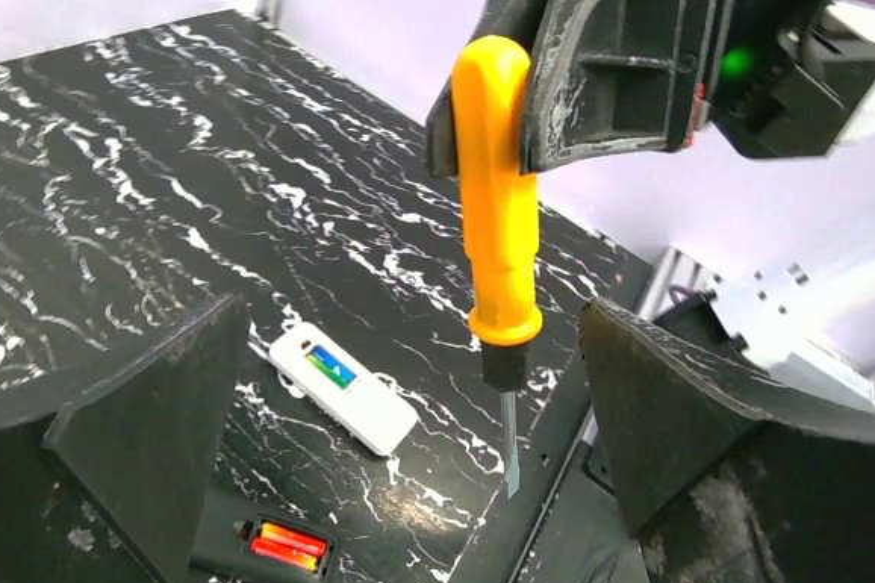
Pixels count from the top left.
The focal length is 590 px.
Operator: Which would a vertical shutter slit moving right-to-left across the frame expose first, the orange screwdriver at pixel (500, 199) or the white remote control at pixel (335, 380)?
Robot: the orange screwdriver
Operator: Does the white remote control at pixel (335, 380) miss out on being the less distant of it and the orange screwdriver at pixel (500, 199) from the lens?
Robot: yes
